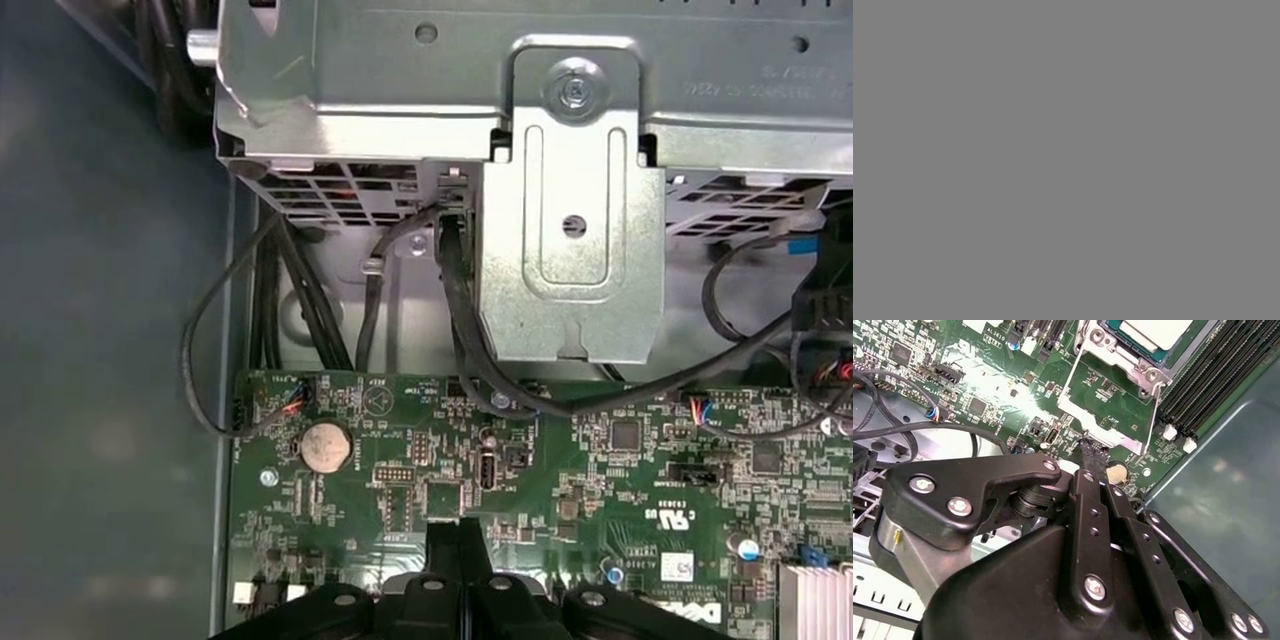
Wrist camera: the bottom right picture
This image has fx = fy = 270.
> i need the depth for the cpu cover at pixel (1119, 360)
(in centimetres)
17.6 centimetres
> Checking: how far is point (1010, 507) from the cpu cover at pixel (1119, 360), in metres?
0.127 metres
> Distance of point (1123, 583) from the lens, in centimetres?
7.8 centimetres
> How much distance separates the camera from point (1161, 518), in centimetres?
12.3 centimetres
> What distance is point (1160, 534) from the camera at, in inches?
4.3 inches
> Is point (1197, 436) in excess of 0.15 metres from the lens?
yes
